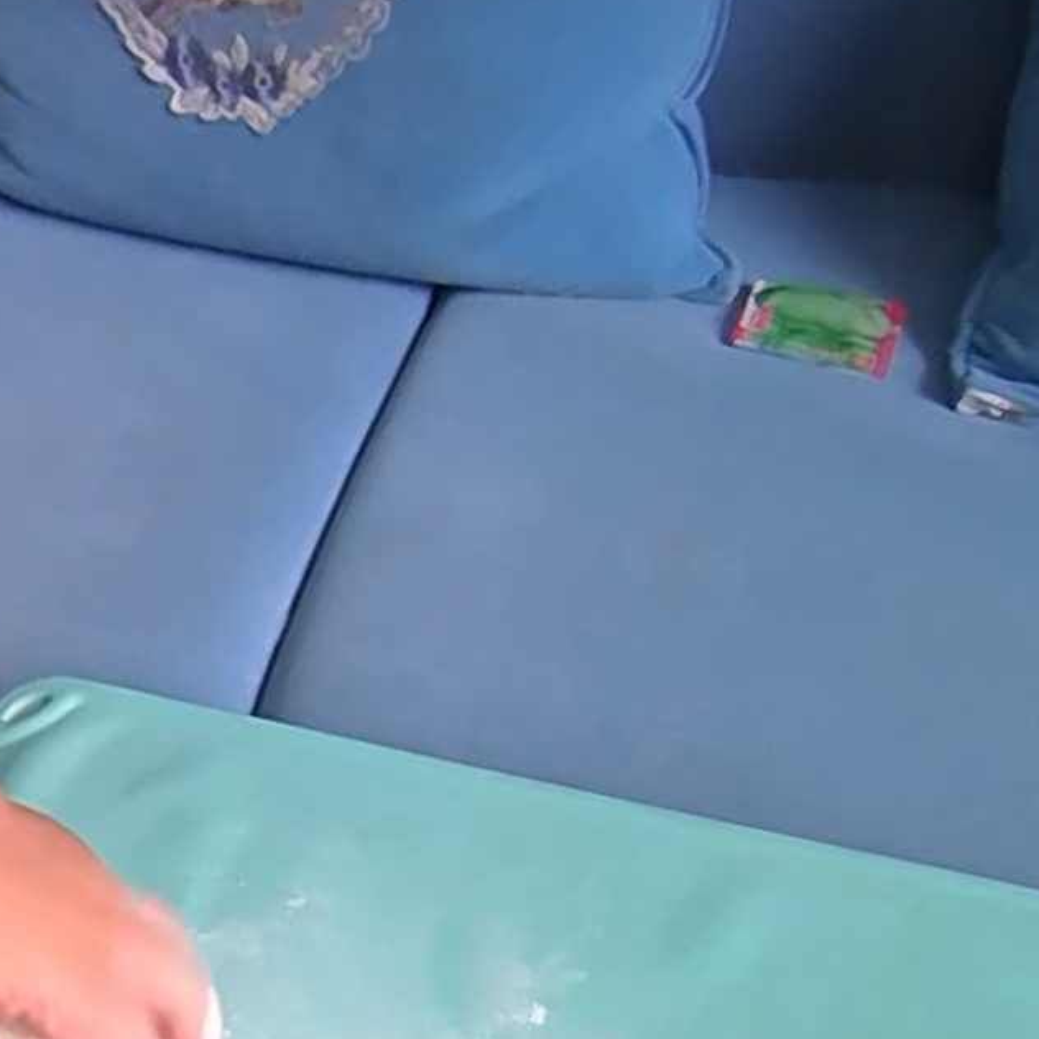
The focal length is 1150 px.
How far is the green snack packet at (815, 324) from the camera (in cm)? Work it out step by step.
Opposite edges: (735, 306), (899, 342)
Physical size ≈ 11.7 cm
Size in pixels = sqrt((899 - 735)^2 + (342 - 306)^2) = 168 px
Distance from the camera = focal length * physical size / size in pixels = 1150 * 11.7 / 168 = 80.1 cm
